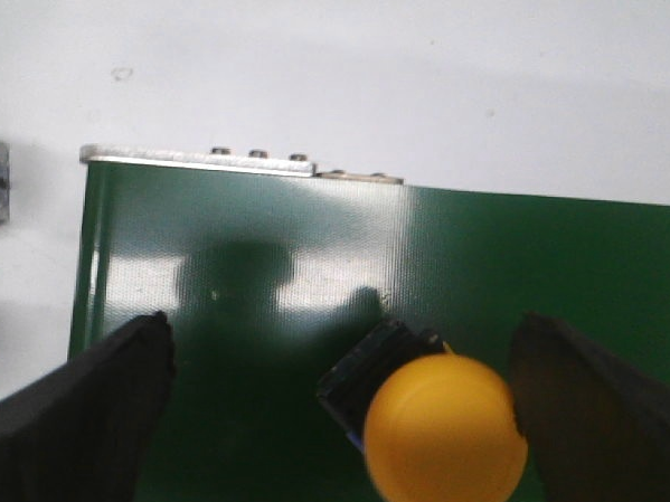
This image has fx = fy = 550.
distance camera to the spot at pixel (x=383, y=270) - 197 mm
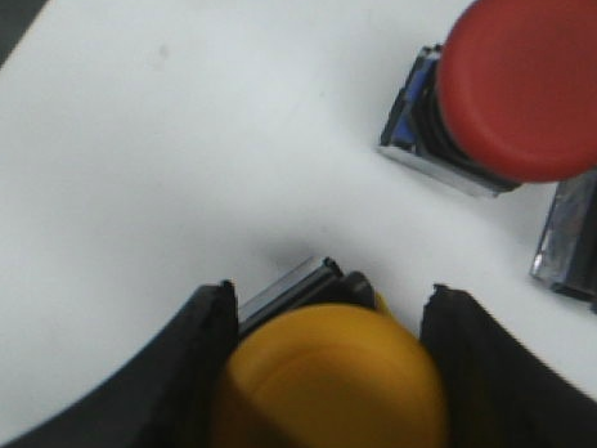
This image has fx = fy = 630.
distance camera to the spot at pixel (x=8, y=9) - 911 mm
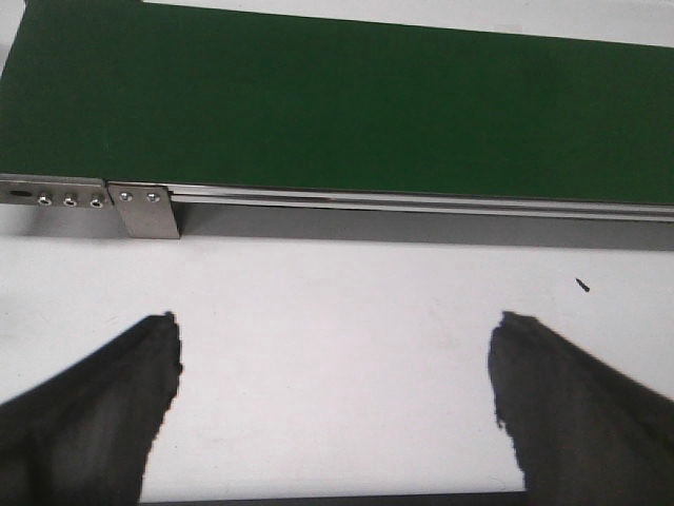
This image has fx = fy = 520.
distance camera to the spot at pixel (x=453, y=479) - 318 mm
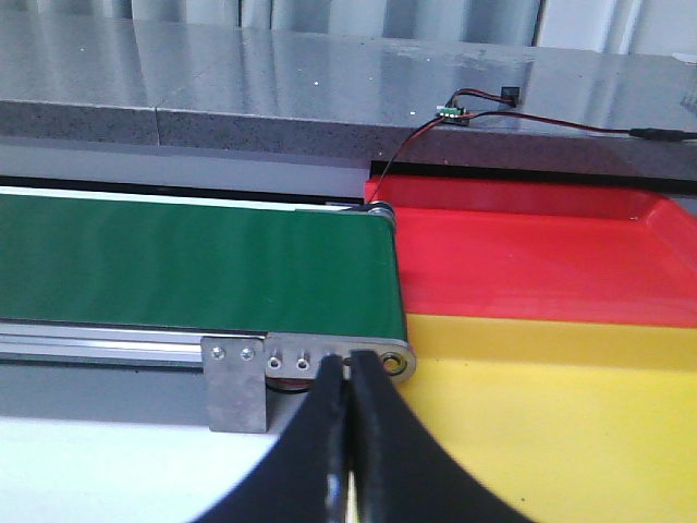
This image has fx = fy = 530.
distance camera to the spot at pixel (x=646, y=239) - 554 mm
